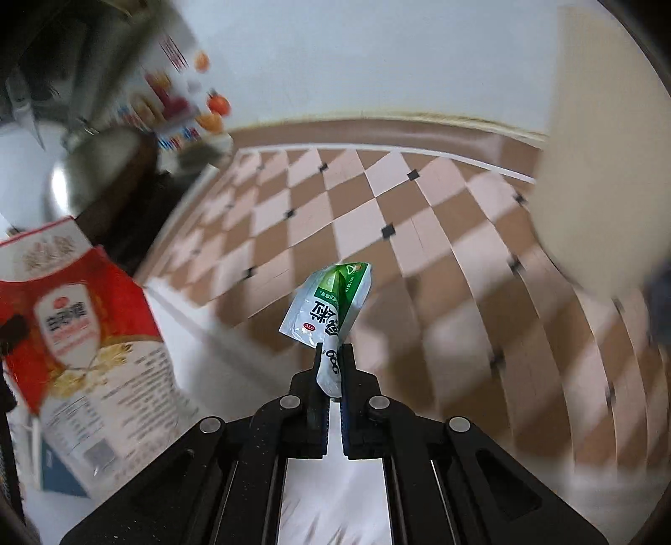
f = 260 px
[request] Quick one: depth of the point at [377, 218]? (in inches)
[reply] 8.7 inches
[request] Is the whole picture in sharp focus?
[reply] No, parts of it are blurry, such as the wok at the left.
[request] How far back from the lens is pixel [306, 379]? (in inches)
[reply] 3.8 inches
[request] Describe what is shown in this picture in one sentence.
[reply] A black two-fingered gripper holds a small green and white packet in front of a brown and pale pink tiled surface, with a red and white bag and a wok off to the left.
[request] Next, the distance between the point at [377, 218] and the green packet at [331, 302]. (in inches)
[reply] 4.8 inches
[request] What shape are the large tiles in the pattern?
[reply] They look like diamonds.
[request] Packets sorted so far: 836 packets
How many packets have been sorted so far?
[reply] 836 packets
